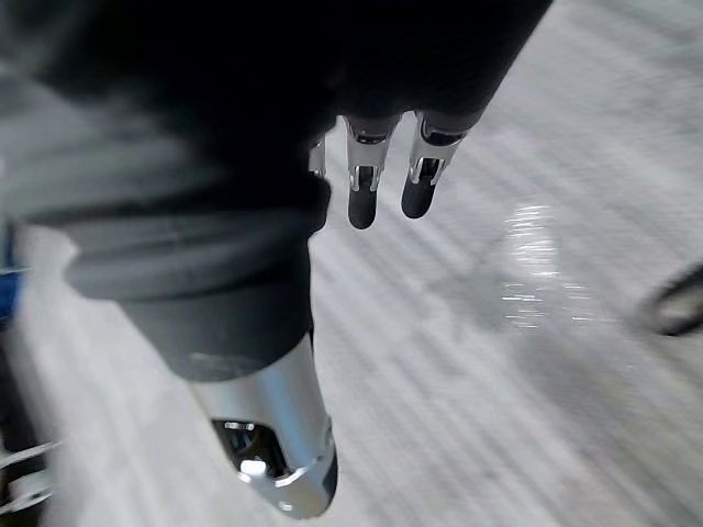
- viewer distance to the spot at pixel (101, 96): 1.8 inches
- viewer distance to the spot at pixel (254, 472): 3.1 inches
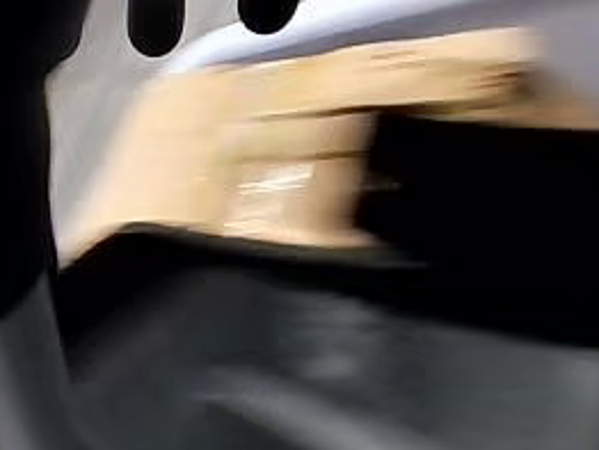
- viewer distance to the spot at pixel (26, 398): 3.2 inches
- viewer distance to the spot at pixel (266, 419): 5.1 inches
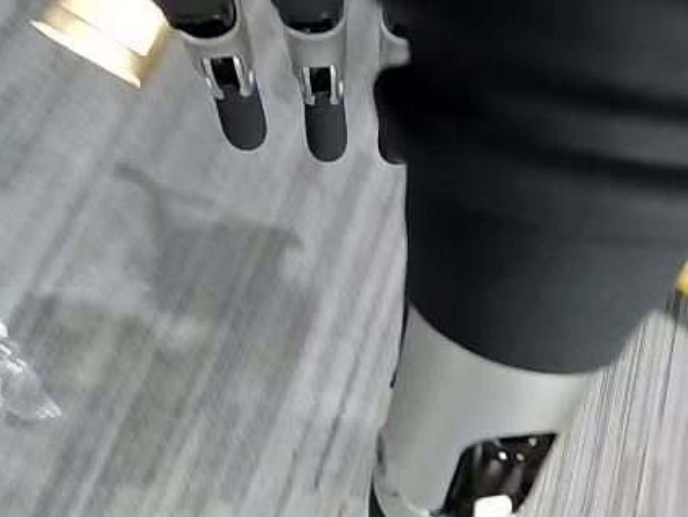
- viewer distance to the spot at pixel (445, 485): 4.0 inches
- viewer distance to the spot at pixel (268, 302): 22.5 inches
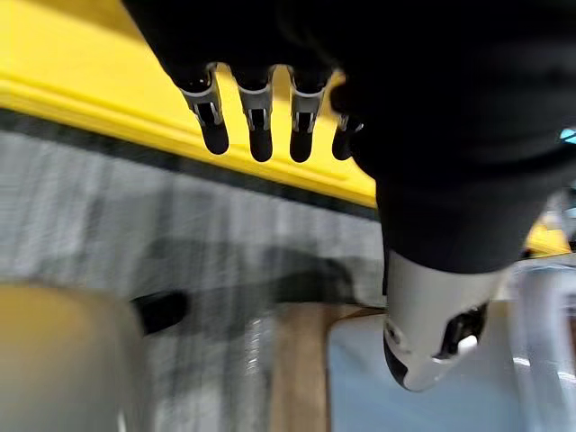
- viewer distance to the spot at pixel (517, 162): 2.2 inches
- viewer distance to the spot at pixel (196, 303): 19.1 inches
